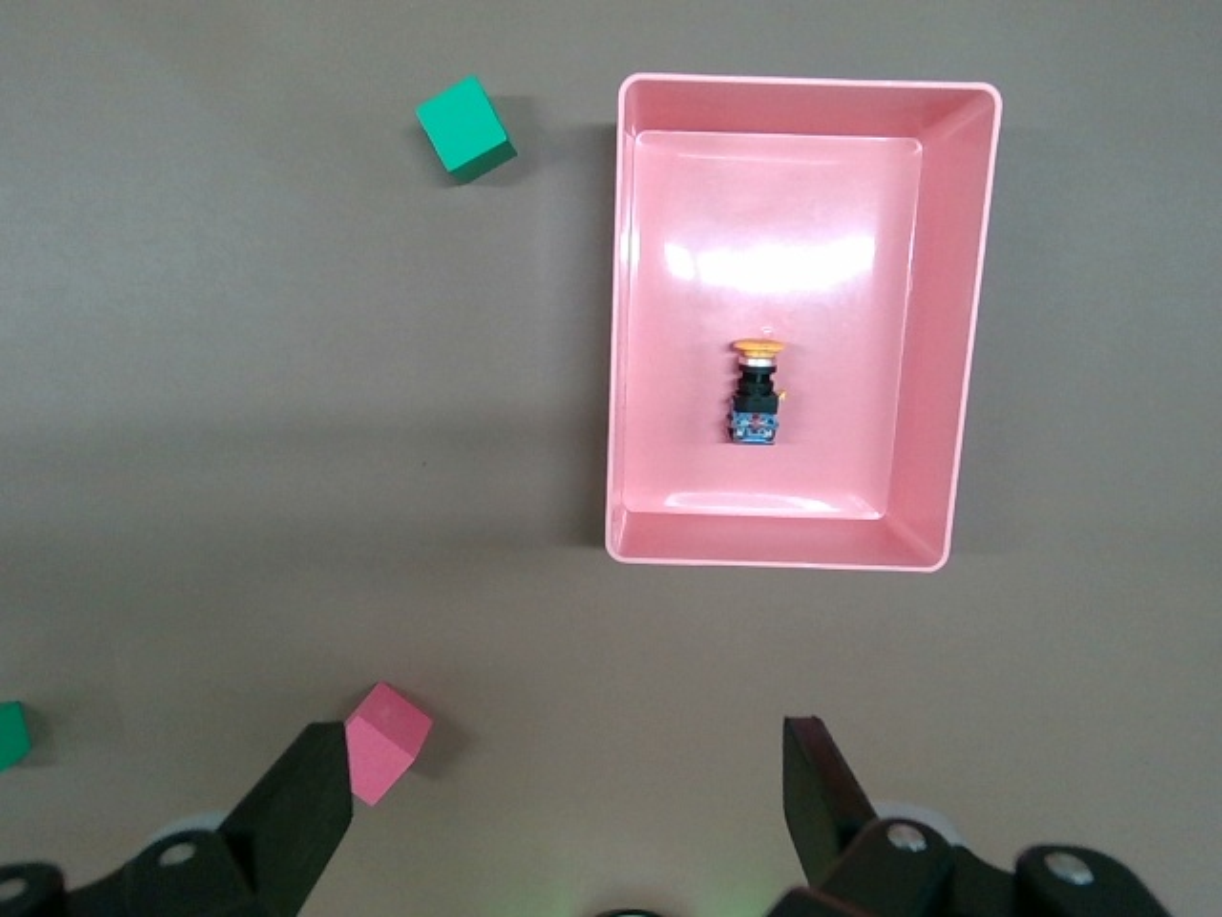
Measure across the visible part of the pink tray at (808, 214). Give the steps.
Actual span ≈ 32.5 cm
Edges: (795, 564), (810, 81)
Span in pixels = √((810 − 795)² + (564 − 81)²) = 483 px
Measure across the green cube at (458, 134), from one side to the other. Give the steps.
Actual span ≈ 4.9 cm
Edges: (434, 148), (496, 114)
Span in pixels = √((496 − 434)² + (148 − 114)²) = 71 px
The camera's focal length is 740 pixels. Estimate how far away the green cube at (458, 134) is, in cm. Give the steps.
Distance = focal length × actual span / span in pixels = 740 × 4.9 / 71 = 51.1 cm
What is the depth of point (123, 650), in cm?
65.4
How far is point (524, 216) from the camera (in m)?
0.573
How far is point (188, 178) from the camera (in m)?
0.573
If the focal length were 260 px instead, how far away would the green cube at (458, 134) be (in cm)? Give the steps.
Distance = focal length × actual span / span in pixels = 260 × 4.9 / 71 = 17.9 cm
